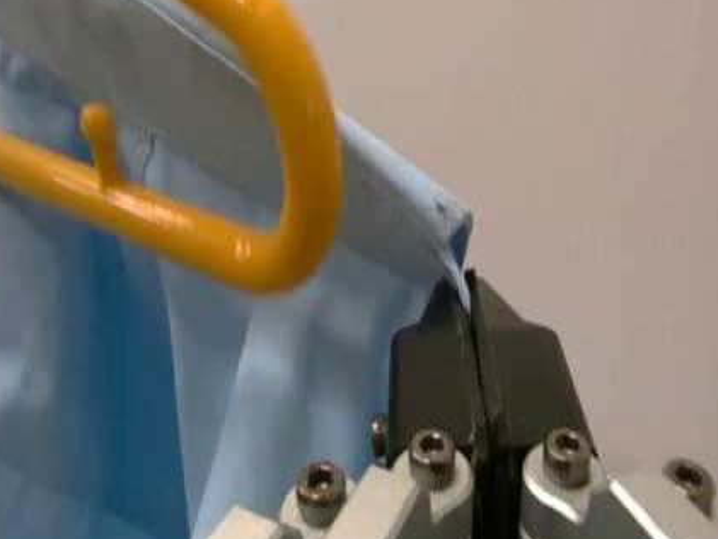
How far away does the surface at 628,212 sit from the point where this was shot in centimeters?
=> 52.3
Can you tell how far the surface at 681,106 is from the camera in centimeters?
=> 49.7
What's the depth to the surface at 693,301 in centimeters?
=> 50.4
How far are the surface at 631,137 and the surface at 681,106 from each other in centimeters?
=> 4.7
What distance is the surface at 526,244 from the camera at in centimeters?
=> 56.5
Estimate the camera's range to the surface at 657,374. Report lengths in centimeters.
=> 52.1
